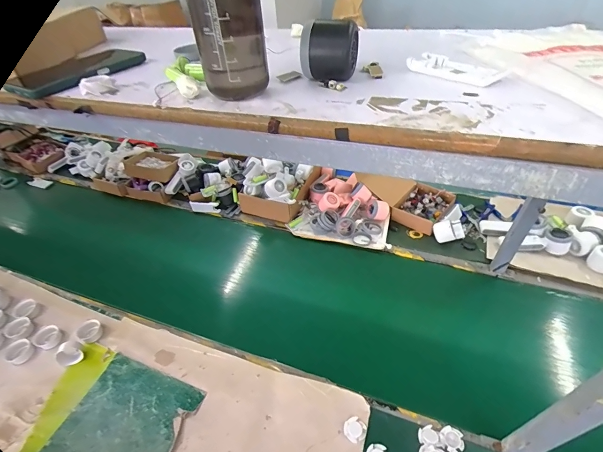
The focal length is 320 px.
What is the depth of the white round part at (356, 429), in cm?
61.2
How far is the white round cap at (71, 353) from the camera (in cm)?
74.6
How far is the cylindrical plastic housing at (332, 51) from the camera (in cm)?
35.9
